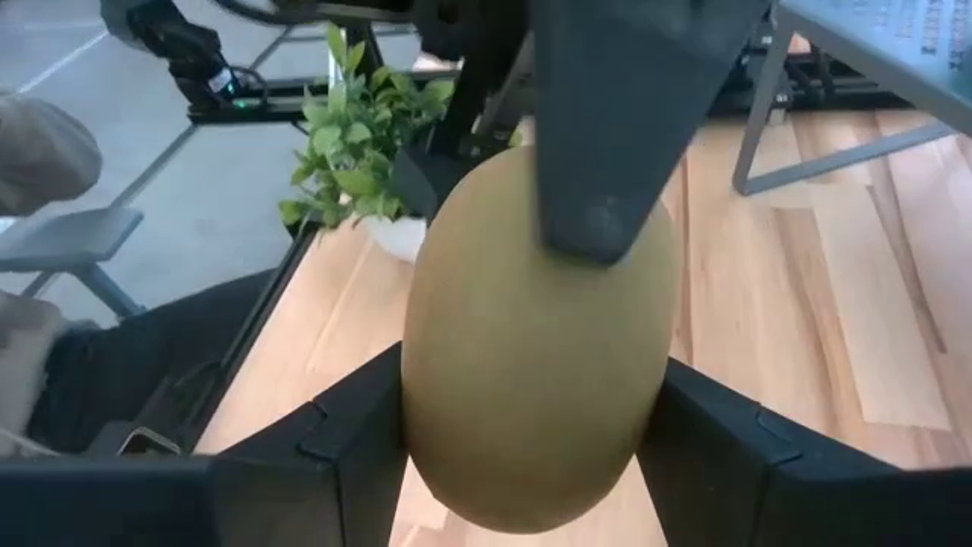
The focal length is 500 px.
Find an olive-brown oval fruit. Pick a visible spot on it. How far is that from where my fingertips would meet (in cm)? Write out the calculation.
Where the fingertips would meet: at (529, 361), depth ≈ 10.9 cm
Olive-brown oval fruit: at (538, 328), depth ≈ 7.4 cm
Ahead = object depth - fingertip depth = 7.4 - 10.9 = -3.5 cm
Right of the fingertips ≈ -0.2 cm
Down from the fingertips ≈ -1.1 cm
Total distance = √(ahead² + right² + down²) = √((-3.5)² + (-0.2)² + (-1.1)²) = 3.7 cm
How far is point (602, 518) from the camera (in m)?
0.276
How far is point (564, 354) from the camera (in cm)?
7.4
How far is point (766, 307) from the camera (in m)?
0.339
